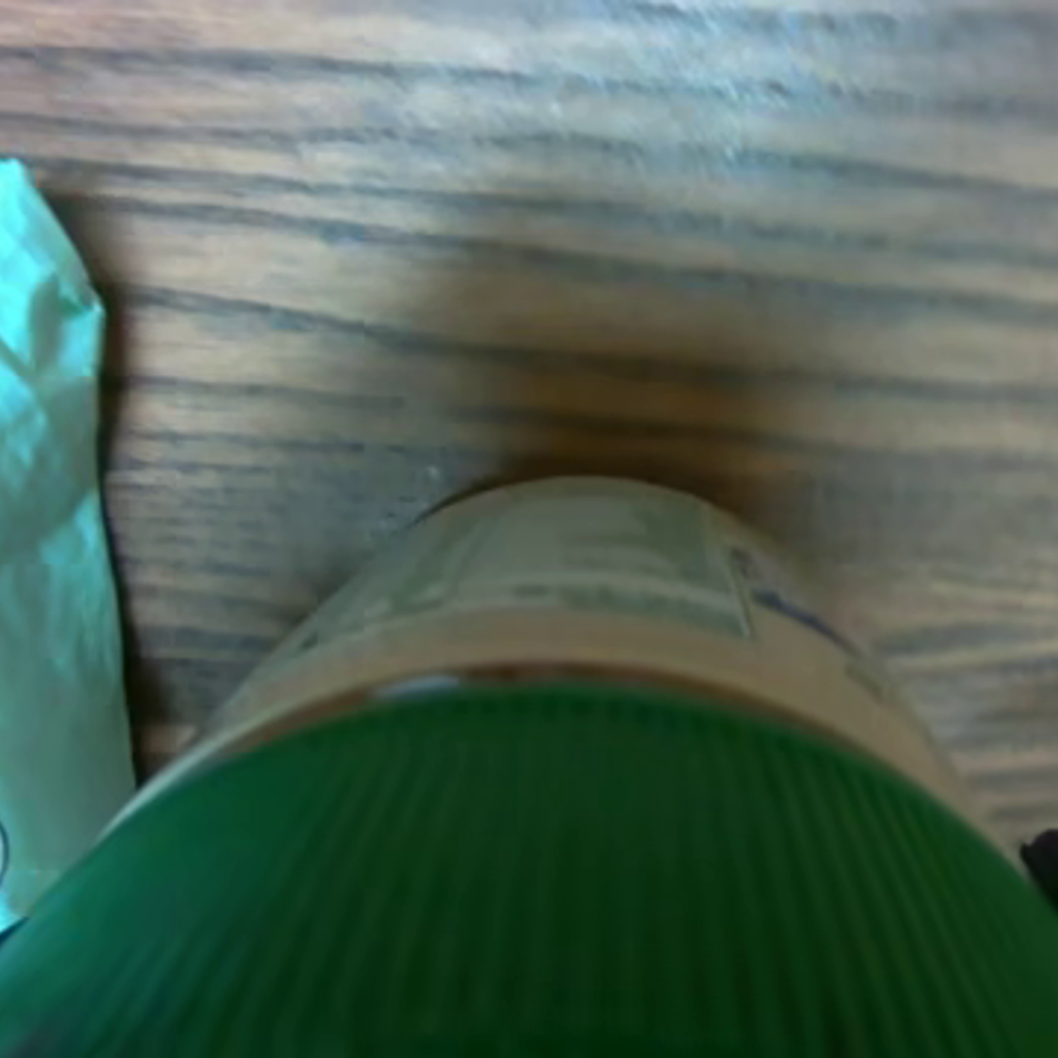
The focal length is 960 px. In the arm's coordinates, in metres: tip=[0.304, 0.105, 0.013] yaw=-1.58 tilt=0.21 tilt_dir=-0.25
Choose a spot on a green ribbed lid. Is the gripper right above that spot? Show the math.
Green ribbed lid: pixel (565, 868)
Spot straight below the gripper: (628, 775)
Gap right in the picture ≈ -0.005 m
Gap up in the picture ≈ 0.026 m (measured in the arm's xy plane; from this camera angle, the point appears below the landing spot)
Picture right, in the arm's axes = (cos(yaw), sin(yaw)) = (cos(-1.58), sin(-1.58)) = (-0.009, -1.000)
Picture up, in the arm's axes = (-sin(yaw), cos(yaw)) = (1.000, -0.009)
Move = gap right · picture right + gap up · picture up = -0.005 · (-0.009, -1.000) + 0.026 · (1.000, -0.009) = (0.026, 0.005) m
New position = tip + move = (0.304, 0.105) + (0.026, 0.005) = (0.330, 0.110) m
Length of the move = √(0.026² + 0.005²) = 0.026 m
Lined up (within 0.02 m)? 0.026 ≥ 0.02, so no
